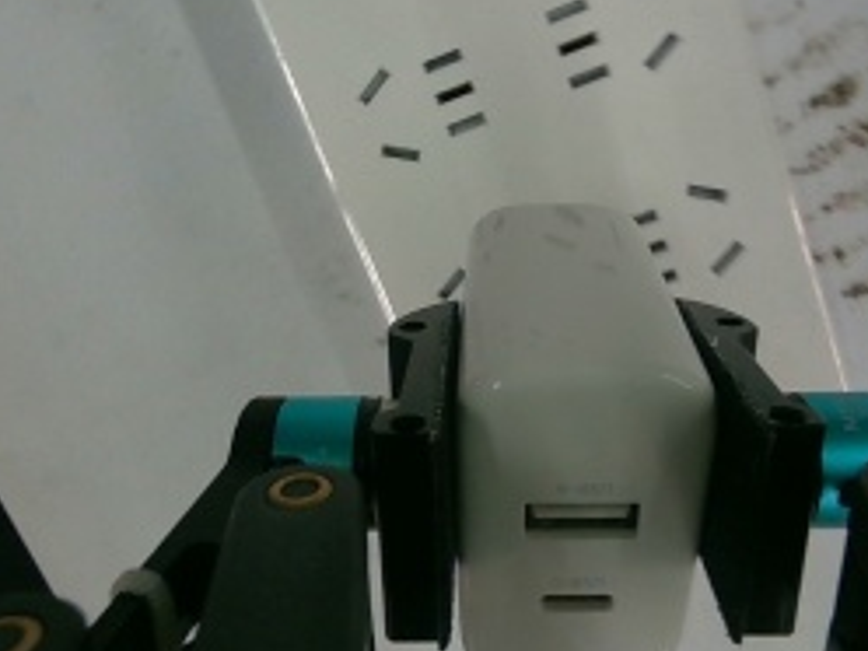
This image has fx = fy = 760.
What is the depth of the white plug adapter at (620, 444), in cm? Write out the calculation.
Real size ≈ 2.8 cm
Edge pixels: (460, 444), (712, 444)
Size in the image = 712 − 460 = 252 px
Depth = focal length × real size / size in the image = 760 × 2.8 / 252 = 8.4 cm
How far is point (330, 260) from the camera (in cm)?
18.6
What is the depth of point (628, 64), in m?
0.14
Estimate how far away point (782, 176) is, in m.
0.15
